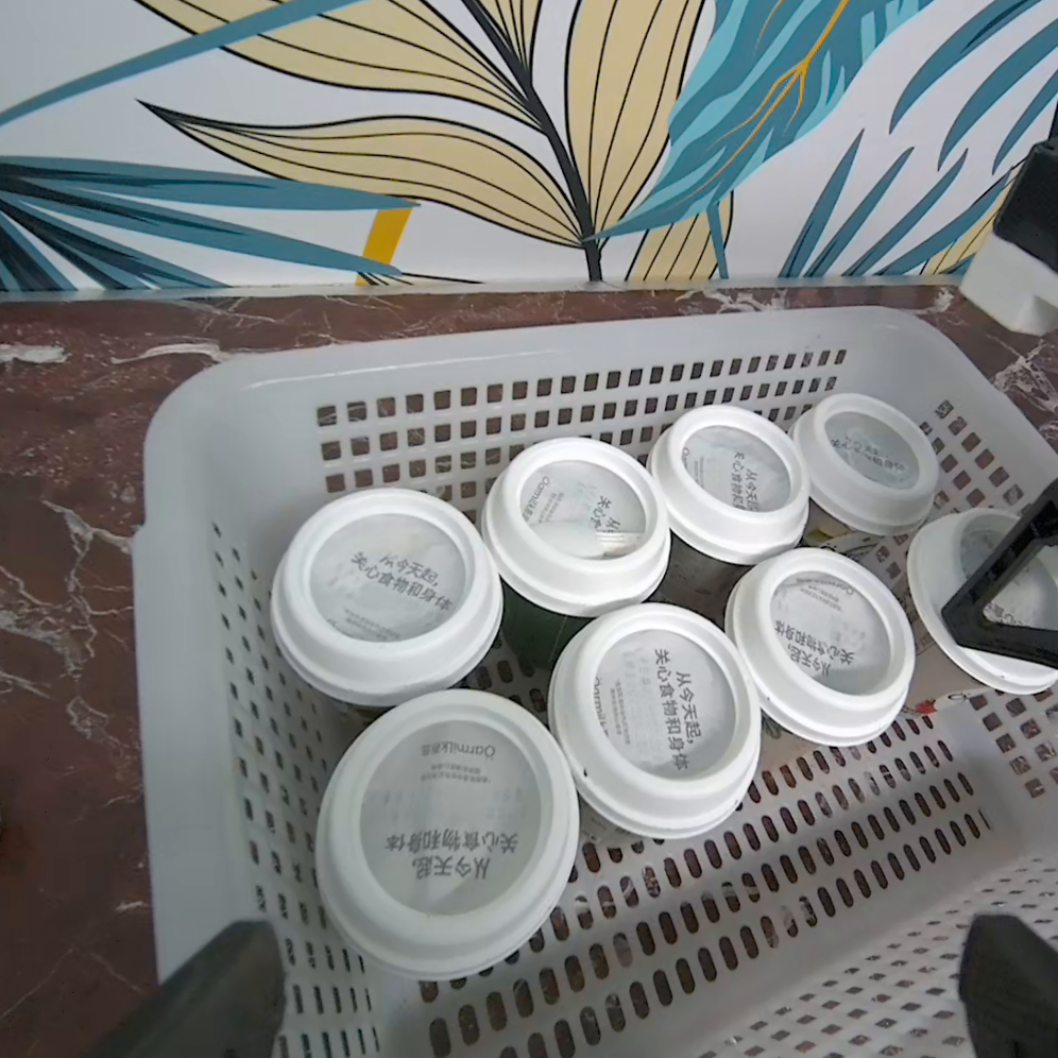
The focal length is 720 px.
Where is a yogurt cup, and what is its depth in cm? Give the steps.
Pixel: (447, 821)
Edge pixels: (317, 834), (578, 834)
Apparent size = 578 - 317 = 261 px
Physical size ≈ 6.9 cm
Depth = focal length * physical size / apparent size = 720 * 6.9 / 261 = 19.0 cm
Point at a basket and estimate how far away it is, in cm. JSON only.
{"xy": [723, 1016], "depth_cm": 25.4}
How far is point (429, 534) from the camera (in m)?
0.248
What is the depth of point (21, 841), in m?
0.239
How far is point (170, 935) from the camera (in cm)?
15.0
